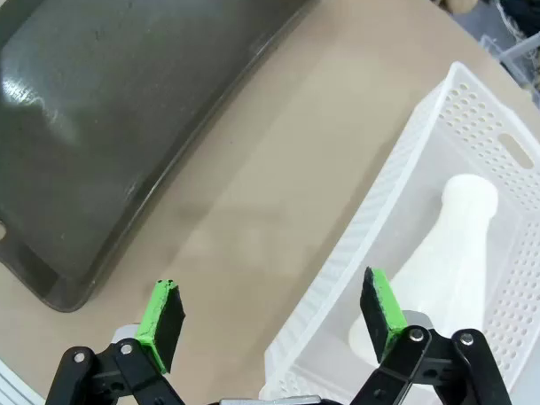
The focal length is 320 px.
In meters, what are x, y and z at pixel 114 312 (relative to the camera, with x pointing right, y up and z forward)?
(-0.125, -0.088, 0.228)

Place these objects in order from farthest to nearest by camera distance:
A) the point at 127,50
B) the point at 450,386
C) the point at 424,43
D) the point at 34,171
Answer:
1. the point at 424,43
2. the point at 127,50
3. the point at 34,171
4. the point at 450,386

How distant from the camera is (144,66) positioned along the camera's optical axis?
24.7cm

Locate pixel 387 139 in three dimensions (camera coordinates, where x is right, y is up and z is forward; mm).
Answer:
(107, 57, 276)

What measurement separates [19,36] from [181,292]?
1.026 ft

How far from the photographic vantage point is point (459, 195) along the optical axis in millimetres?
236

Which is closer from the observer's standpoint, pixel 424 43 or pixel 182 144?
pixel 182 144

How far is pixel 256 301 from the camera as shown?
0.810 feet

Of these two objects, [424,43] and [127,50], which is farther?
[424,43]

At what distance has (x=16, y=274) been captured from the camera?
0.193 metres

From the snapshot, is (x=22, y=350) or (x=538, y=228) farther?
(x=538, y=228)

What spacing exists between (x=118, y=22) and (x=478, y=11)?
2095mm

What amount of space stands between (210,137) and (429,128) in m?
0.167

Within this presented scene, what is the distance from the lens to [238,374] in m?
0.238

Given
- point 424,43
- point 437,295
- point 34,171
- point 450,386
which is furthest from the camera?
point 424,43

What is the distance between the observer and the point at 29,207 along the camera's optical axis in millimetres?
221

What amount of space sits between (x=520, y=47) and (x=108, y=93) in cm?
174.3

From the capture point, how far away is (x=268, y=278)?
9.84 inches

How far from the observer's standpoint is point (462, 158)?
287mm

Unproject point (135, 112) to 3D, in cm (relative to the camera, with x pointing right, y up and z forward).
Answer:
(-11.0, 7.4, 24.2)

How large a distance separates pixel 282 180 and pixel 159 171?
98mm

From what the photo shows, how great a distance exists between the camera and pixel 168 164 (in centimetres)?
24.2

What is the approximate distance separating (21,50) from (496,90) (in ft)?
1.748
